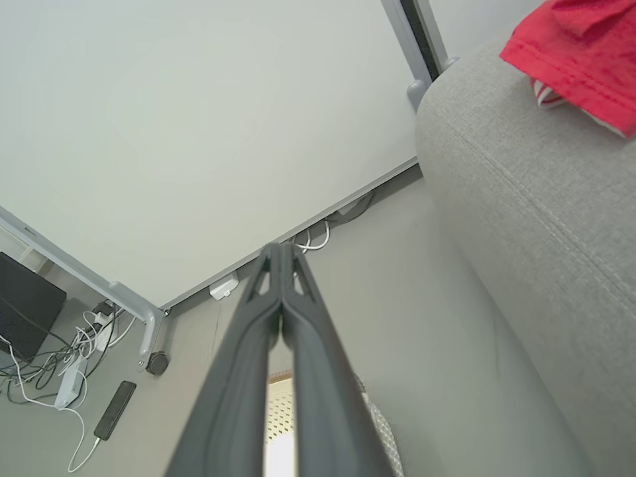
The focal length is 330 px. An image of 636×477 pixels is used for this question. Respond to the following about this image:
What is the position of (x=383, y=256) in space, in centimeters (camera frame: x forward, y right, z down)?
(74.9, 14.6, 4.0)

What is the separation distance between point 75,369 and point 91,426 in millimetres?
342

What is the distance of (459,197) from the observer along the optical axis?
0.350 metres

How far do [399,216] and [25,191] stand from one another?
2.947 ft

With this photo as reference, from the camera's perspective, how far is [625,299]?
17.9cm

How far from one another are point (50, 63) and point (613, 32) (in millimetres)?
795

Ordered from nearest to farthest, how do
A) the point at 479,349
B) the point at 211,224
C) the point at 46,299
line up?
the point at 479,349 < the point at 211,224 < the point at 46,299

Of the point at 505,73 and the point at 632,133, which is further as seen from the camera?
the point at 505,73

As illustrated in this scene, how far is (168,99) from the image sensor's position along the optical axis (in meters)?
0.623

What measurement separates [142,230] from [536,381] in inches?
33.71

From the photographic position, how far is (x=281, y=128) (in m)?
0.699

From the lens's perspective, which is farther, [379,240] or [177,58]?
[379,240]

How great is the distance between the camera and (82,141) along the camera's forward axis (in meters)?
0.641

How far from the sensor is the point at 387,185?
0.908m

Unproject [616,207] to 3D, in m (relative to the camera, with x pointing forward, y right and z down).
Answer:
(0.198, 0.172, -0.018)

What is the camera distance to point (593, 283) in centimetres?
19.7

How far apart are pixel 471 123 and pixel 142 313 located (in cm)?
100.0

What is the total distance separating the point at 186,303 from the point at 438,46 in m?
1.008

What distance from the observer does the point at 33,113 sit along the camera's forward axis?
0.591 metres

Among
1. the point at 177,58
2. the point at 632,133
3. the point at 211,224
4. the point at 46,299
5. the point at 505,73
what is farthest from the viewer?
the point at 46,299

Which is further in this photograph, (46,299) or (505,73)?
(46,299)

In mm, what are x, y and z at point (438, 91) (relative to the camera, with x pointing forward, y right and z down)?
(416, 149, -184)

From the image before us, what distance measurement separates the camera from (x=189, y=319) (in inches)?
39.28
